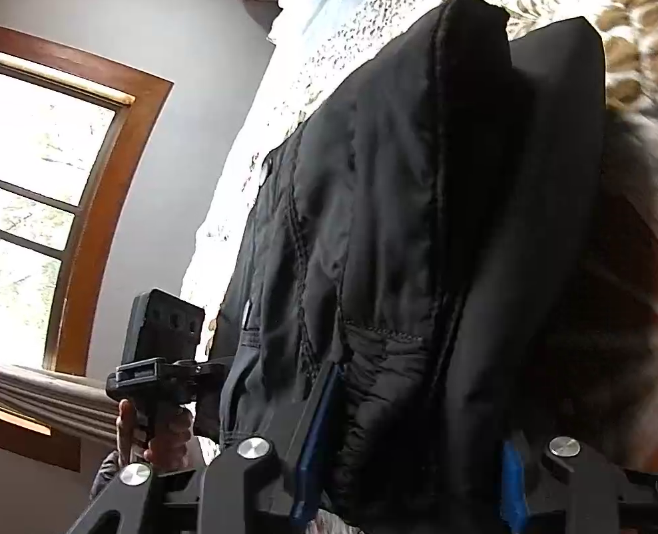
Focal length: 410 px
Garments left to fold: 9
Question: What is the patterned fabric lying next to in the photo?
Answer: The black garment

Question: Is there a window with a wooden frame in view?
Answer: Yes, there is

Question: Pixel (x=136, y=123) nearer to the lens than pixel (x=467, y=41)?
Answer: No

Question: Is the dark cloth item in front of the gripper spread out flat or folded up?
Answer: It looks folded up.

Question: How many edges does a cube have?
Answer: A cube has 12 edges.

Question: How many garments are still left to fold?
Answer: There are 9 garments left to fold.

